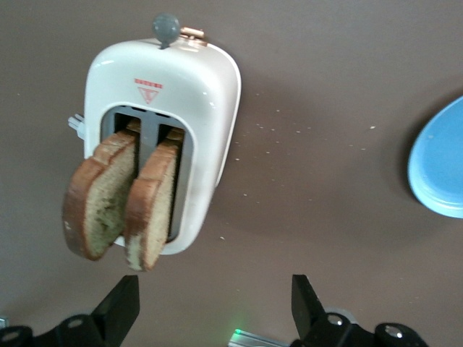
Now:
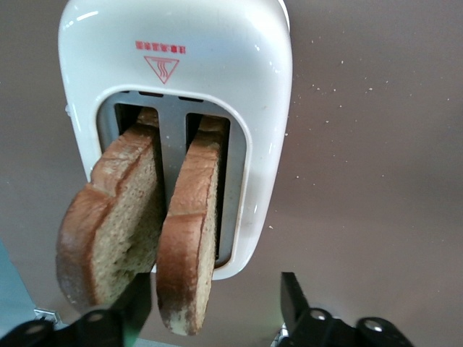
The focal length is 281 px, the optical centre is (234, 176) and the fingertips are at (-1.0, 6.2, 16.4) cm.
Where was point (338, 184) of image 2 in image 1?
[276, 204]
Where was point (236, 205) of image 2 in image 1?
[184, 190]
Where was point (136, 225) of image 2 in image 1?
[115, 192]
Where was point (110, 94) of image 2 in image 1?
[113, 106]
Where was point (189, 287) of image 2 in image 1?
[144, 218]
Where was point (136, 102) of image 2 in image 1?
[128, 113]
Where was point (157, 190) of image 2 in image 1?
[132, 175]
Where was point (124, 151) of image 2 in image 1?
[116, 141]
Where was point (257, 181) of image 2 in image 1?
[199, 172]
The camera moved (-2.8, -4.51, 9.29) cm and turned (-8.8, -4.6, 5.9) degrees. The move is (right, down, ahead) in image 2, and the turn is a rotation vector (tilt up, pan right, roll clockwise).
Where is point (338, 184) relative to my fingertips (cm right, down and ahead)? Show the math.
Match in image 1: (276, 204)
Lens distortion: small
Without the rotation = (276, 204) rotated by (8.8, 4.6, -5.9) degrees = (300, 155)
Disparity in x = 300 - 338 = -38 px
Pixels from centre = 300 - 234 = 66 px
Depth = (focal length * move right - pixels from centre * move ahead) / disparity = (281 * (-2.8) - 66 * 9.29) / (-38) = (-786.8 - 613.14) / (-38) = -1399.94 / (-38) = 36.8 cm
Right of the camera = (x - centre x) * depth / focal length = (338 - 234) * 36.8 / 281 = 13.6 cm
Down from the camera = (y - centre y) * depth / focal length = (184 - 176) * 36.8 / 281 = 1.0 cm
Offset = (right, down, depth) - fingertips = (13.6, 1.0, 36.8) - (-1.0, 6.2, 16.4) = (14.6, -5.2, 20.4) cm
Would closing now pinch that exact spot? no
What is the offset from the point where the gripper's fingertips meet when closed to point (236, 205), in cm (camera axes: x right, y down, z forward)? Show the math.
Match in image 1: (184, 190)
Lens distortion: small
Without the rotation = (184, 190) rotated by (8.8, 4.6, -5.9) degrees = (206, 151)
Disparity in y = 151 - 205 = -54 px
Pixels from centre = 151 - 176 = -25 px
Depth = (focal length * move down - pixels from centre * move ahead) / disparity = (281 * (-4.51) - (-25) * 9.29) / (-54) = (-1267.31 - (-232.25)) / (-54) = -1035.06 / (-54) = 19.2 cm
Right of the camera = (x - centre x) * depth / focal length = (236 - 234) * 19.2 / 281 = 0.1 cm
Down from the camera = (y - centre y) * depth / focal length = (205 - 176) * 19.2 / 281 = 2.0 cm
Offset = (right, down, depth) - fingertips = (0.1, 2.0, 19.2) - (-1.0, 6.2, 16.4) = (1.1, -4.2, 2.8) cm
Would closing now pinch that exact spot? no
